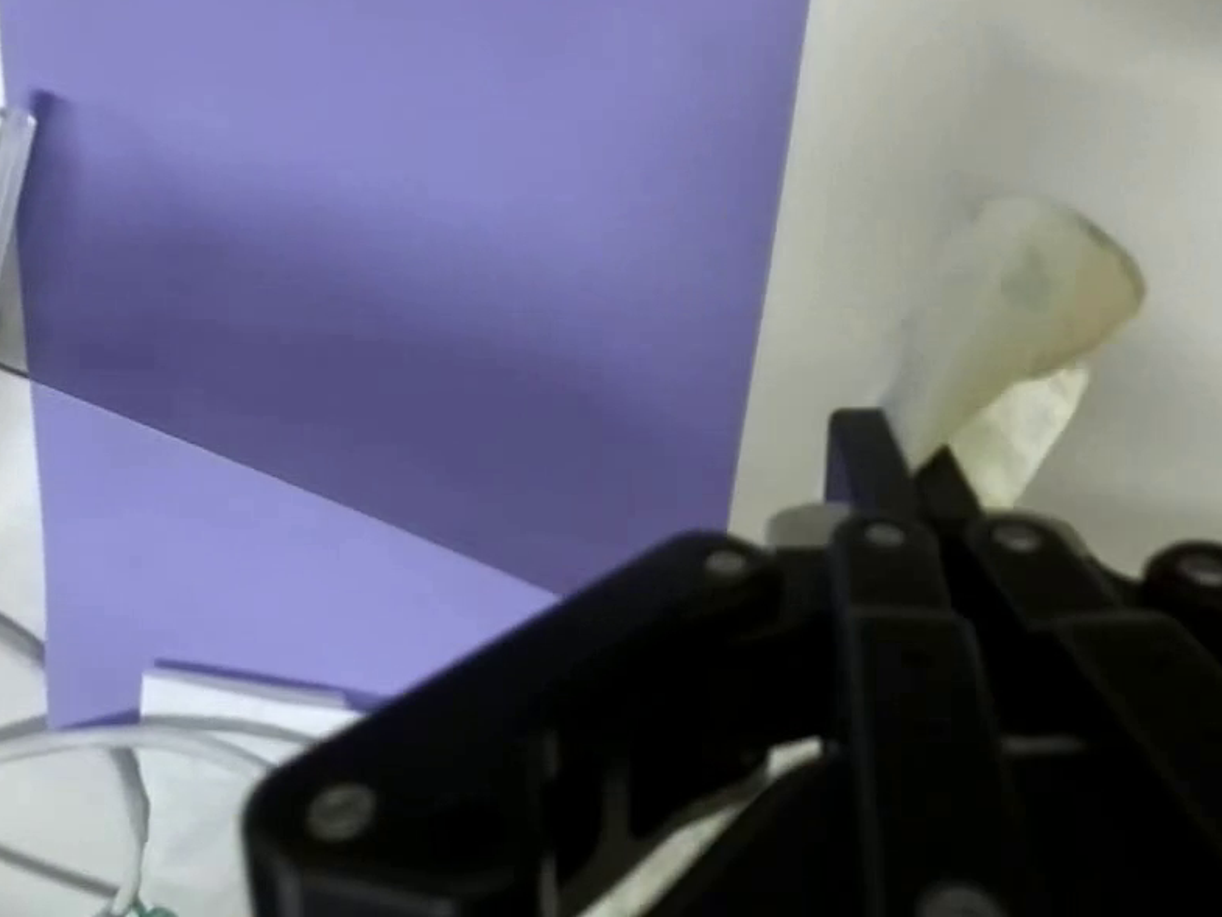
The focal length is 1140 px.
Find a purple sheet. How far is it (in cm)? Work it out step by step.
Location: (410, 156)
Edge pixels: (30, 171), (765, 285)
Span in pixels = sqrt((765 - 30)^2 + (285 - 171)^2) = 744 px
True span: about 25.3 cm
Distance = focal length * true span / span in pixels = 1140 * 25.3 / 744 = 38.8 cm
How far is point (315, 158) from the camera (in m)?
0.386
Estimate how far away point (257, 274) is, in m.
0.401
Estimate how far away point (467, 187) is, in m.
0.391
